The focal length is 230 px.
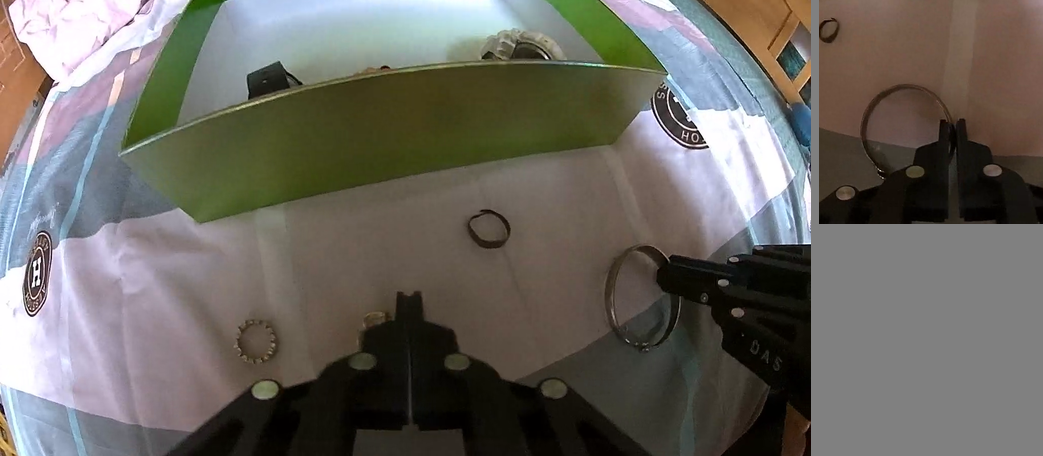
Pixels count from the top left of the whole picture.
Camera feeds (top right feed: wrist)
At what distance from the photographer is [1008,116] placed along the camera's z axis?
0.127 meters

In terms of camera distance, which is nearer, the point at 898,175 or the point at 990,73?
the point at 898,175

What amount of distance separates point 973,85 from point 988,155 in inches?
2.05

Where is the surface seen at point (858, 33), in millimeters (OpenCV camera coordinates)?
(-54, -54, 153)

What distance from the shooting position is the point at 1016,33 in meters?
0.130

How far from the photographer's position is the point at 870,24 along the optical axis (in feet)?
0.496

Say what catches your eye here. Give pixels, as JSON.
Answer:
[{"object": "large bangle", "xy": [904, 119]}]

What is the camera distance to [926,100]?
13.8 centimetres

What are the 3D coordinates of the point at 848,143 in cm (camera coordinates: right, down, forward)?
(-5.5, 2.3, 14.6)

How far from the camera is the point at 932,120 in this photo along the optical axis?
0.446 ft

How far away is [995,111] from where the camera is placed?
0.422ft

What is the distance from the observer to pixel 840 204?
69mm

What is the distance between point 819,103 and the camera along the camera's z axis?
0.503ft

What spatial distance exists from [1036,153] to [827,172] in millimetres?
136

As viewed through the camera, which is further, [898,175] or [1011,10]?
[1011,10]

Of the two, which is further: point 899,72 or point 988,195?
point 899,72
